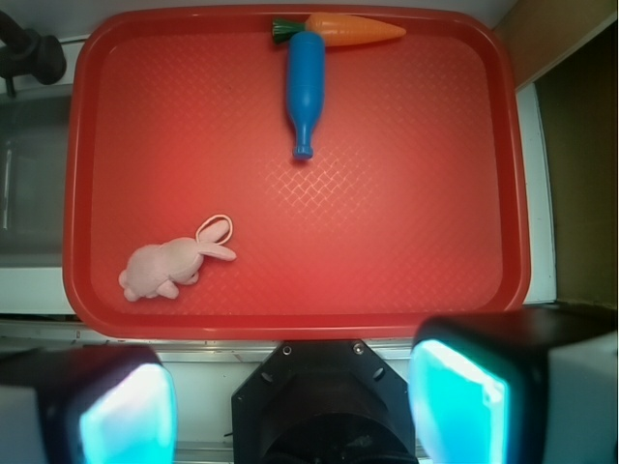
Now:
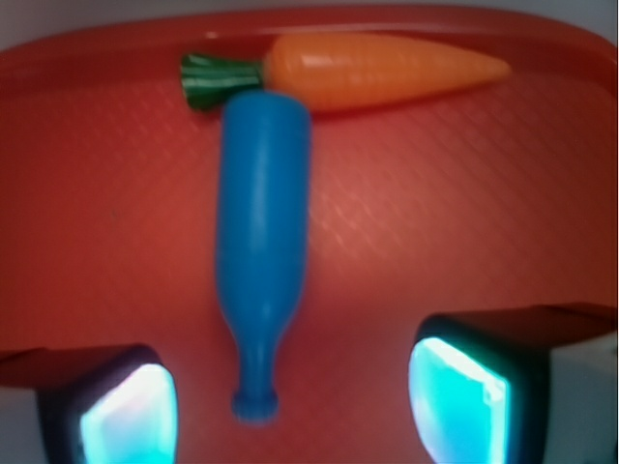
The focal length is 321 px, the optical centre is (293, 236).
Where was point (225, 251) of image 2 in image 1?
[292, 91]
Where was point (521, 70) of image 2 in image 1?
[415, 33]
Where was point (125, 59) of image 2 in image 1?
[237, 20]
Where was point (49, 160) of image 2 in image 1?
[194, 65]
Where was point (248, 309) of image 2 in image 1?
[302, 111]
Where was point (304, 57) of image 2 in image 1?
[322, 21]
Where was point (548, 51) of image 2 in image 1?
[426, 23]
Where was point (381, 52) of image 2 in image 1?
[352, 22]
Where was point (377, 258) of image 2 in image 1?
[353, 108]
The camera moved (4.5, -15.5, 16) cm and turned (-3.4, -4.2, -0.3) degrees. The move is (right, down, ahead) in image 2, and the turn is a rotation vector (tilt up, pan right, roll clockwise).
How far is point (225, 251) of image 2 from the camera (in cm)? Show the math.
Same point in image 1: (292, 91)
Lens distortion: small
With the camera's turn undone = (292, 91) rotated by (3.4, 4.2, 0.3) degrees = (317, 67)
Shift in y = 67 − 251 = -184 px
Pixels from centre = 67 − 236 = -169 px
Depth = (focal length × move down − pixels from centre × move ahead) / shift = (321 × (-15.5) − (-169) × 16) / (-184) = (-4975.5 − (-2704)) / (-184) = -2271.5 / (-184) = 12.3 cm
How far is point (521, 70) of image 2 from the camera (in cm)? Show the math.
Same point in image 1: (415, 33)
Lens distortion: too large to triangulate
Depth by eye ≈ 14.0 cm
